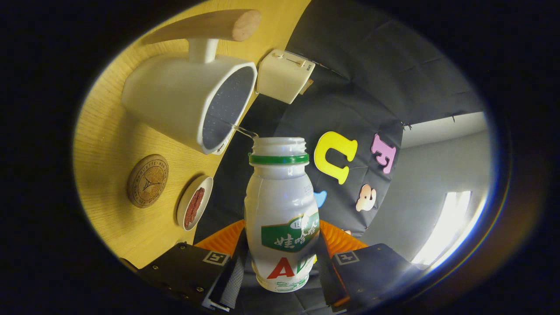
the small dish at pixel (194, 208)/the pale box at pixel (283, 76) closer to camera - The small dish.
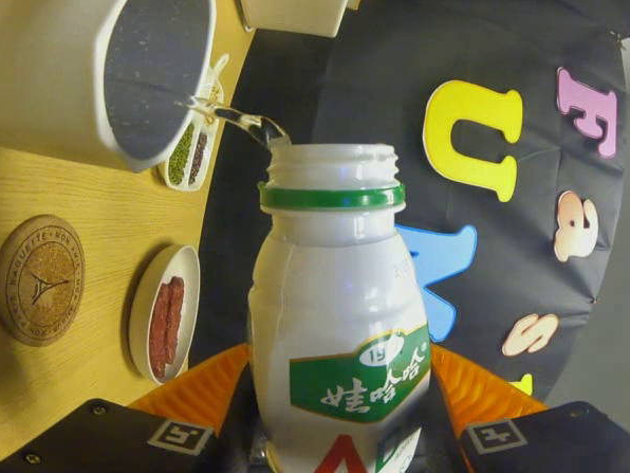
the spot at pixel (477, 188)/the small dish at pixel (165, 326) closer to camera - The small dish at pixel (165, 326).
